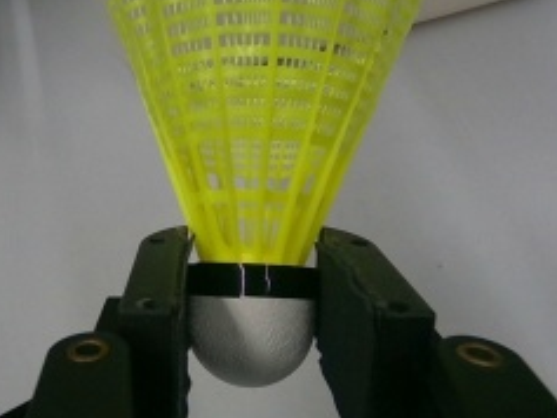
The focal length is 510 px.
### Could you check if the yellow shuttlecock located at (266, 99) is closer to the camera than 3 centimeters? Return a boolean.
false

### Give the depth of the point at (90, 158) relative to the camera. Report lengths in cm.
23.5 centimeters

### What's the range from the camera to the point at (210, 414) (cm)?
18.2 centimeters

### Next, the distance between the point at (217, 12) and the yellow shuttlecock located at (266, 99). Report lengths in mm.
14 millimeters

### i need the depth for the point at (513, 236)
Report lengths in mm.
226 millimeters

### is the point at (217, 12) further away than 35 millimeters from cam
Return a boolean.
true

